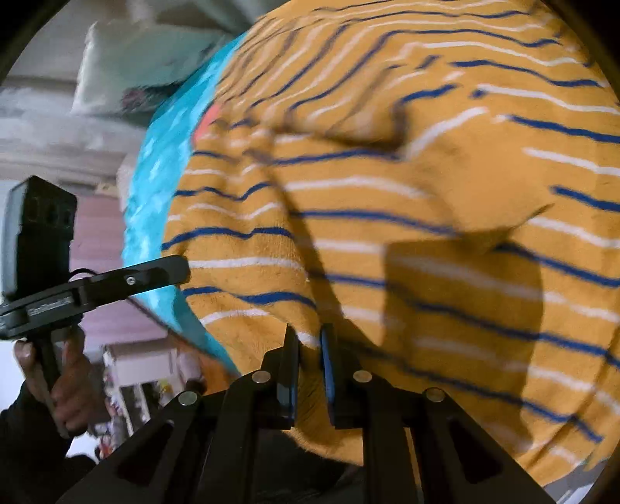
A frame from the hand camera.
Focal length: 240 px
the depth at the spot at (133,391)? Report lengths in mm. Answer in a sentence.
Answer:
The spot at (133,391) is at a depth of 1498 mm.
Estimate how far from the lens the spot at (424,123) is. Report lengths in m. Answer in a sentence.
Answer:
In camera coordinates, the spot at (424,123) has a depth of 0.088 m.
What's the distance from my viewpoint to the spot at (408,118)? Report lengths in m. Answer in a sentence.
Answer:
Measured from the camera, the spot at (408,118) is 0.093 m away.
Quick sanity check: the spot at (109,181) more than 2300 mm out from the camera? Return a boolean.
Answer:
false
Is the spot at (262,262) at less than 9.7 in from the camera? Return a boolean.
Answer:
true
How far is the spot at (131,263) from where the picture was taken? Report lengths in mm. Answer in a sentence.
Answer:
Relative to the camera, the spot at (131,263) sits at a depth of 369 mm.
